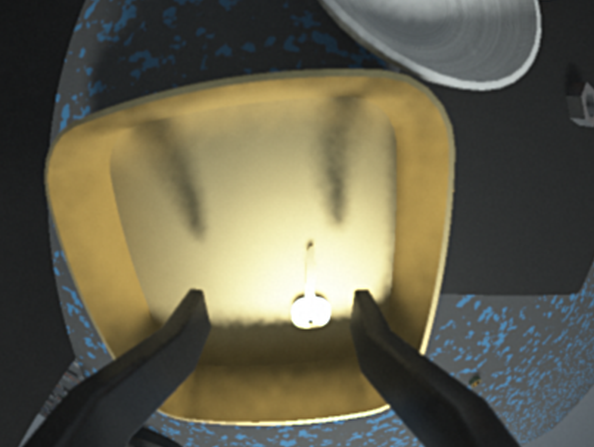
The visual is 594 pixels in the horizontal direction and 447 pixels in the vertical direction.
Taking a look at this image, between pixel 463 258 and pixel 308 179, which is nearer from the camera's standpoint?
pixel 308 179

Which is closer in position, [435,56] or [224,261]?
[435,56]

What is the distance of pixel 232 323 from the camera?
16.1 cm

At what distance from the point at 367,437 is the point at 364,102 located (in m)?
0.329

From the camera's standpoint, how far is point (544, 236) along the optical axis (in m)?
0.155

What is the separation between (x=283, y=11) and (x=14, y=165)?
1.351 ft

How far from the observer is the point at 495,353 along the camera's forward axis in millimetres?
198

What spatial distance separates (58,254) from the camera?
0.476ft

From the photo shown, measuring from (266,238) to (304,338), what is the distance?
0.076m

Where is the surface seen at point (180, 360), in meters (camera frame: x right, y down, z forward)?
(-0.044, 0.051, 0.085)

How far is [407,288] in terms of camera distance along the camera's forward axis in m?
0.130

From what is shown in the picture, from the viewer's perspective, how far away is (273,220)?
0.458ft

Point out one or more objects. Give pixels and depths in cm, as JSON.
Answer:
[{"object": "bin", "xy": [257, 229], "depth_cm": 14.1}, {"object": "key", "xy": [310, 301], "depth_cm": 15.3}, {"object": "nut", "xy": [577, 105], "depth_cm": 10.9}, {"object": "bowl", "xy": [431, 6], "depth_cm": 10.1}]

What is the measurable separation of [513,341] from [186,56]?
1.186ft

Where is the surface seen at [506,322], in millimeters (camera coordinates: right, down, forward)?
(194, 92, 183)

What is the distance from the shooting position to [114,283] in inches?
4.84

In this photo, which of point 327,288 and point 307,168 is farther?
point 327,288

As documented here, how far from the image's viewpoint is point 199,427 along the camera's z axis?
0.703 ft
